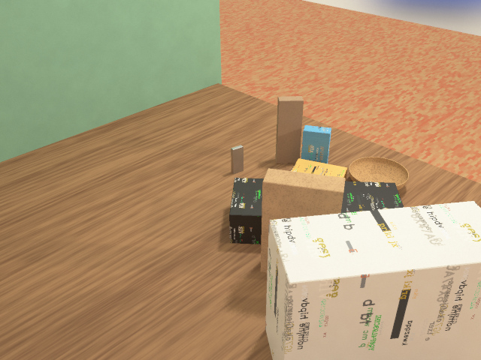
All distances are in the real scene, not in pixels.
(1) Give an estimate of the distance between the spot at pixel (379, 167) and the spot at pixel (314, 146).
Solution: 0.12 meters
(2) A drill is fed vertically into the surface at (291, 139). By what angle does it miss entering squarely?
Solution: 90°
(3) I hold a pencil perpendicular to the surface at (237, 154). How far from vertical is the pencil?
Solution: 90°
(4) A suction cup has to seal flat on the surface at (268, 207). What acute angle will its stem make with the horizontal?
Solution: 0°
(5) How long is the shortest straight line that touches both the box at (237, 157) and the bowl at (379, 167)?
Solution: 0.19 meters
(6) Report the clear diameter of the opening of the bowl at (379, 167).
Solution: 0.10 meters
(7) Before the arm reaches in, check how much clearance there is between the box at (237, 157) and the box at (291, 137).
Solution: 0.07 meters
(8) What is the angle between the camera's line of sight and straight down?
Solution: 57°
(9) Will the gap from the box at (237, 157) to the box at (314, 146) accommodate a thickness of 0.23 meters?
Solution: no
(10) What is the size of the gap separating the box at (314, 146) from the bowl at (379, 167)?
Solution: 0.04 meters
